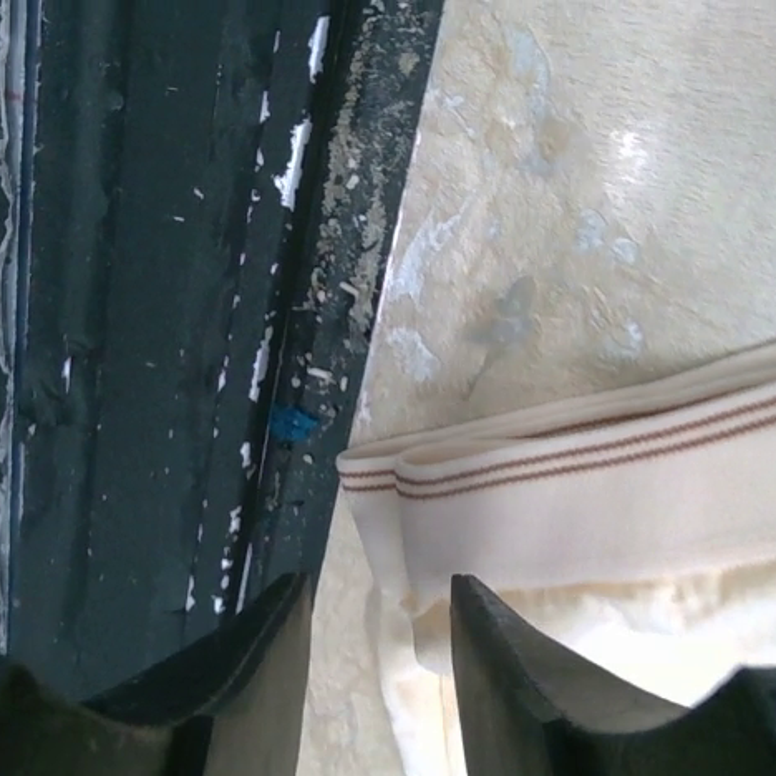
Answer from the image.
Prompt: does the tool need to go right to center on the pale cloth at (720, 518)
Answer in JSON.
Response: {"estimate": true}

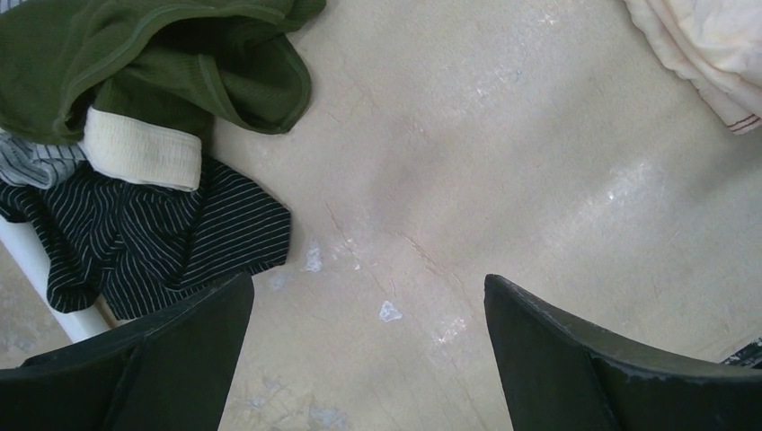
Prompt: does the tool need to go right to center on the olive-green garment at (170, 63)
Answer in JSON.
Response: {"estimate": false}

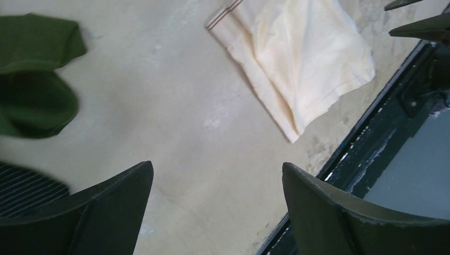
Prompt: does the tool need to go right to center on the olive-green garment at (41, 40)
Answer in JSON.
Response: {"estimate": false}

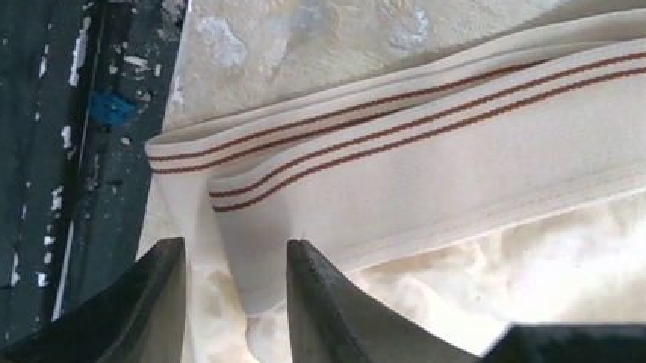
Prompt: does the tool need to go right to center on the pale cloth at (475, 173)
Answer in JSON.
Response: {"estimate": true}

